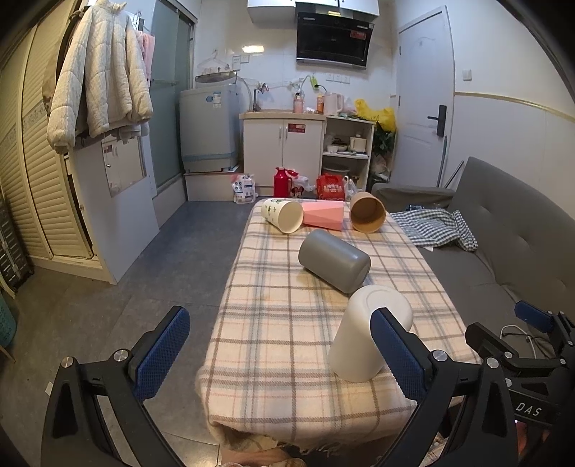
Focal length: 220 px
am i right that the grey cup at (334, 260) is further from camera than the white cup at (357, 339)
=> yep
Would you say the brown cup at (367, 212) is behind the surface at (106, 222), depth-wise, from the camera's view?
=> nope
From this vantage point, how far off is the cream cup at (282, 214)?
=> 45.8 centimeters
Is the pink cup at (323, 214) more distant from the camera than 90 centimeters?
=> nope
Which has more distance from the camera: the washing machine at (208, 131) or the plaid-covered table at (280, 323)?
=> the washing machine
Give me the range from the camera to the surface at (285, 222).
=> 47.1 centimeters
